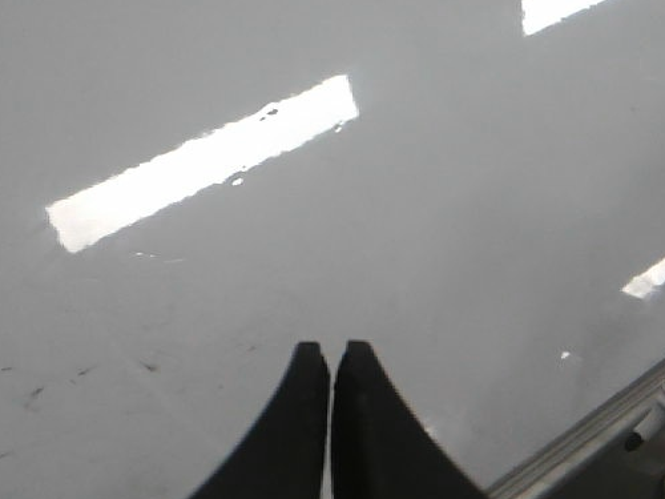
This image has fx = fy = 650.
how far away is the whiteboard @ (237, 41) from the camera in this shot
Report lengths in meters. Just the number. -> 0.40
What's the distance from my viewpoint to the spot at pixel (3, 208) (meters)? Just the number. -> 0.34
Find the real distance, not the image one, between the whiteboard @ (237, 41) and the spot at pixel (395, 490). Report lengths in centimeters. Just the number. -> 37
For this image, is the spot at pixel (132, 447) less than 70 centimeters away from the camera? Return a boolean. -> true
